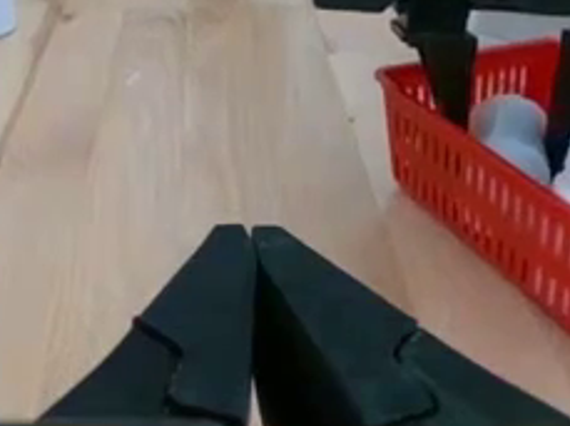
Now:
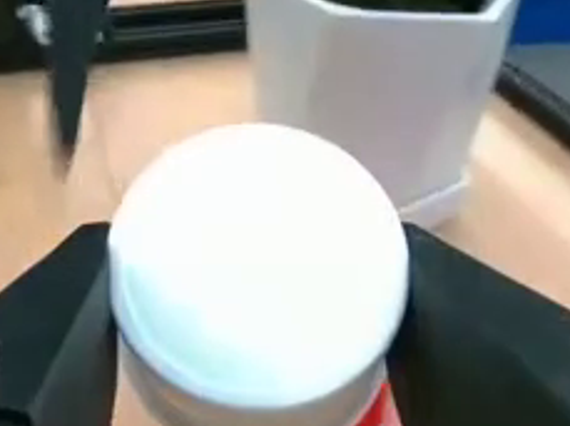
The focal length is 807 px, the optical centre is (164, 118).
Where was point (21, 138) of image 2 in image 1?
out of view
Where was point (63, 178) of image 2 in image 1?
[278, 24]
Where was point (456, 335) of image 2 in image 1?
on the gripper
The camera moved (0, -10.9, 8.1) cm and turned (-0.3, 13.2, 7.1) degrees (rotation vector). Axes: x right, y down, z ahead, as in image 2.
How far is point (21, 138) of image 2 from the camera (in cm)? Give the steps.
Same point in image 1: out of view, so can't triangulate
Depth by eye ≈ 54.5 cm
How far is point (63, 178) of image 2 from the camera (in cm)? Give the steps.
Same point in image 1: (278, 24)
Lens distortion: small
Corrected for the turn = (278, 24) rotated by (0.3, -13.2, -7.1) degrees = (79, 18)
Disparity in y = 18 − 178 = -160 px
Pixels from centre = 18 − 118 = -100 px
Depth = (focal length × move down − pixels from centre × move ahead) / disparity = (807 × (-10.9) − (-100) × 8.1) / (-160) = (-8796.3 − (-810)) / (-160) = -7986.3 / (-160) = 49.9 cm
